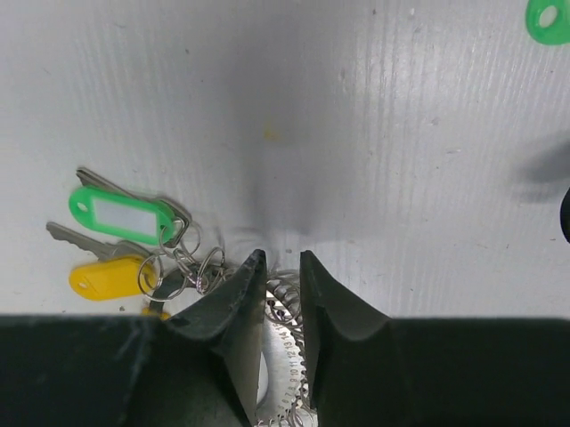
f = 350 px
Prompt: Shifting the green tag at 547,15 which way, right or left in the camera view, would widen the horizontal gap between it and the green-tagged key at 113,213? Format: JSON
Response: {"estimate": "right"}

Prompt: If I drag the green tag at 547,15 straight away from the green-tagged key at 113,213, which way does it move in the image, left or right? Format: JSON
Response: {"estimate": "right"}

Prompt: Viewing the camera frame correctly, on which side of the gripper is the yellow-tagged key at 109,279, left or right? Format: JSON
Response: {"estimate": "left"}

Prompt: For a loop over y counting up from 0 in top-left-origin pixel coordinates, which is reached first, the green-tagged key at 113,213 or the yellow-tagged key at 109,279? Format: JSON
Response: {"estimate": "the green-tagged key"}

